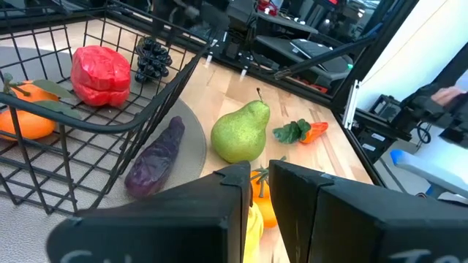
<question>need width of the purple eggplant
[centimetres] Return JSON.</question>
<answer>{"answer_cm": 3.3}</answer>
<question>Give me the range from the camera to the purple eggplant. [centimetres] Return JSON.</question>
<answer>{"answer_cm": 23.2}</answer>
